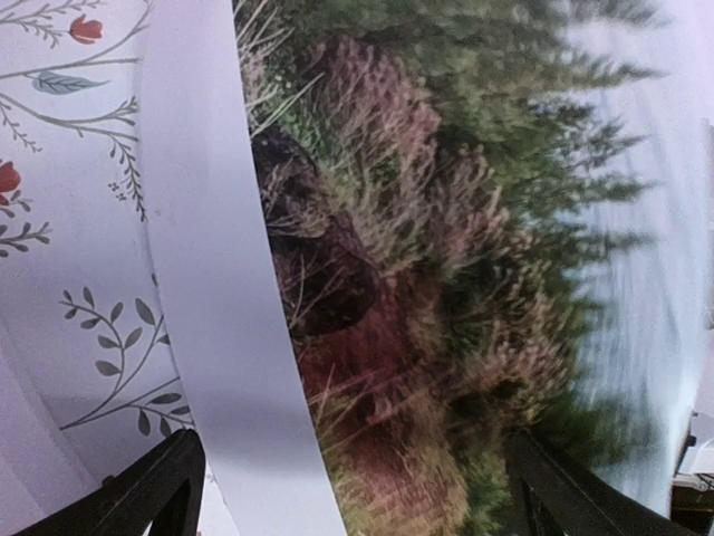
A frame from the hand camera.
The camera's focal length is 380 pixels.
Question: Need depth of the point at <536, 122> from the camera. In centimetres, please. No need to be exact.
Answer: 8 cm

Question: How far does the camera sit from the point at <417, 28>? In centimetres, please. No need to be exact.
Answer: 9 cm

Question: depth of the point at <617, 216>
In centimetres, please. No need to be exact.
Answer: 8 cm

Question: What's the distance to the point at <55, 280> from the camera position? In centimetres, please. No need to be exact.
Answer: 8 cm

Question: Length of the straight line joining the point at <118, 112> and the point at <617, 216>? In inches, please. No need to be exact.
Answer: 5 in

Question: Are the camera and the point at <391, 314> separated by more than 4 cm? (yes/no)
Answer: yes

